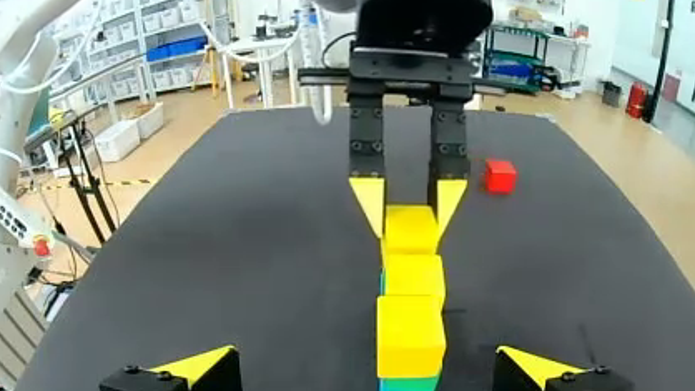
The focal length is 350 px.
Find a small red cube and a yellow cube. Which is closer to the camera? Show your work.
Small red cube: at (499, 175), depth ≈ 40.2 cm
Yellow cube: at (411, 340), depth ≈ 14.9 cm
Comparison: 14.9 < 40.2
Answer: yellow cube
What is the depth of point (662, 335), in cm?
22.9
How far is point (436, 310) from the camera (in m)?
0.162
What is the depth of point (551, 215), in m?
0.378
